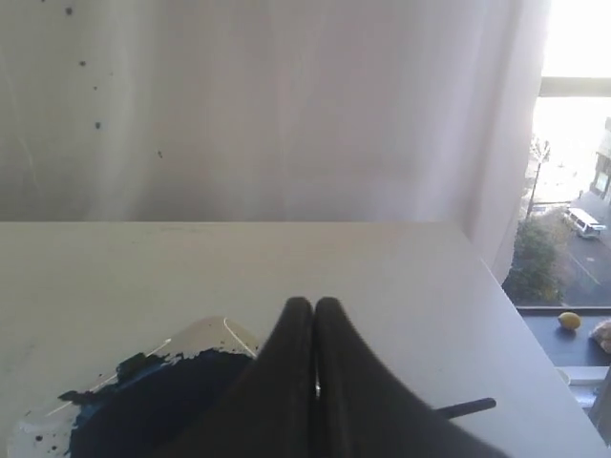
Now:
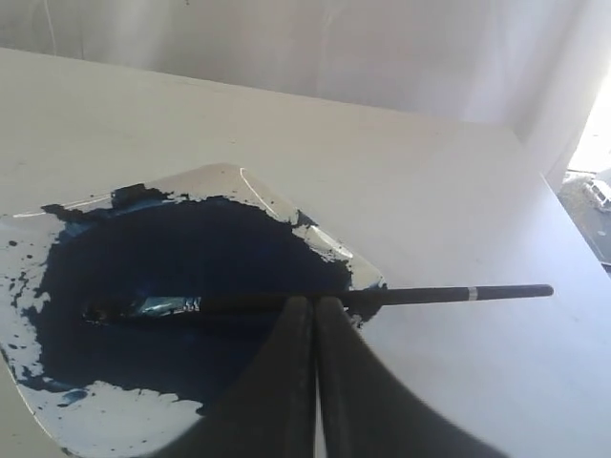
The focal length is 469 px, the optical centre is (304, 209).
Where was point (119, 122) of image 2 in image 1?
[113, 285]
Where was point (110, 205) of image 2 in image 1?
[116, 380]
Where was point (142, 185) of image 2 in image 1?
[142, 354]
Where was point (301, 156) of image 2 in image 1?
[277, 287]
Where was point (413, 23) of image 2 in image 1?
[356, 144]
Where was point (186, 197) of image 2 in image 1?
[181, 357]
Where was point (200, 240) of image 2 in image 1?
[198, 400]
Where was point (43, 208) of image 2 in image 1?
[60, 398]
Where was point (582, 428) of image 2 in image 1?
out of view
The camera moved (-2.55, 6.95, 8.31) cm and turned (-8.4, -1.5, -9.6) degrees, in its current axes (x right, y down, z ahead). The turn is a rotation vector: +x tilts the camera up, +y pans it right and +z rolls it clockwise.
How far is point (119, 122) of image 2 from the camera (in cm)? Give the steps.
Same point in image 1: (113, 285)
Lens distortion: small
Without the rotation = (113, 285) rotated by (8.4, 1.5, 9.6) degrees = (124, 184)
Parallax in y = 184 - 122 = 62 px
Pixels from centre = 184 - 209 = -25 px
Depth = (focal length · move down - pixels from centre · move ahead) / parallax = (469 · 6.95 - (-25) · 8.31) / 62 = (3259.55 - (-207.75)) / 62 = 3467.3 / 62 = 55.9 cm
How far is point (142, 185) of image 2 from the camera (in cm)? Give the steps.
Same point in image 1: (142, 354)
Lens distortion: small
Without the rotation = (142, 354) rotated by (8.4, 1.5, 9.6) degrees = (145, 254)
Parallax in y = 254 - 185 = 69 px
Pixels from centre = 254 - 209 = 45 px
Depth = (focal length · move down - pixels from centre · move ahead) / parallax = (469 · 6.95 - 45 · 8.31) / 69 = (3259.55 - 373.95) / 69 = 2885.6 / 69 = 41.8 cm
